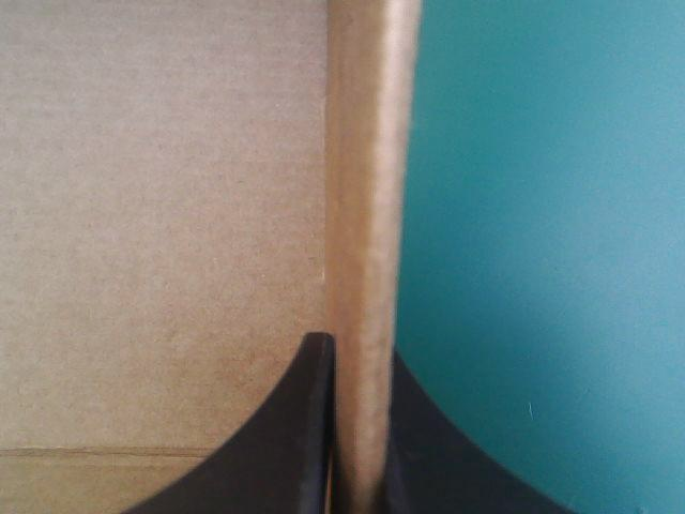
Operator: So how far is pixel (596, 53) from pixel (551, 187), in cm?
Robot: 11.2 cm
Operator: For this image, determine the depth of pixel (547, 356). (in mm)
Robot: 346 mm
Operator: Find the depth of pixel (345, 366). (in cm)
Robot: 9.3 cm
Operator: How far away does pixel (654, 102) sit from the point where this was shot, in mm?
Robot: 370 mm
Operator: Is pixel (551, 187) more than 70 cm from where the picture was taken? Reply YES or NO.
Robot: NO
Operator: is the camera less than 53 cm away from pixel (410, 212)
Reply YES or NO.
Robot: YES
